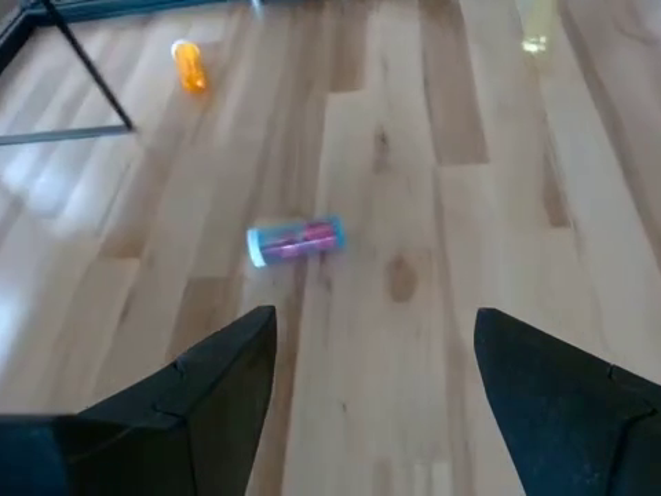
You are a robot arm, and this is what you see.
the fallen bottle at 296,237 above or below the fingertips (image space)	Above
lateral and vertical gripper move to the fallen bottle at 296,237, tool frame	Left by 43 millimetres, then down by 40 millimetres
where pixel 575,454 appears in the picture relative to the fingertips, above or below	Below
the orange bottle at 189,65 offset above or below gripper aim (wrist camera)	Up by 79 millimetres
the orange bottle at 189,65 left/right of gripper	Left
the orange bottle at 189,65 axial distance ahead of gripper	391 millimetres
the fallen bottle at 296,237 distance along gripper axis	195 millimetres
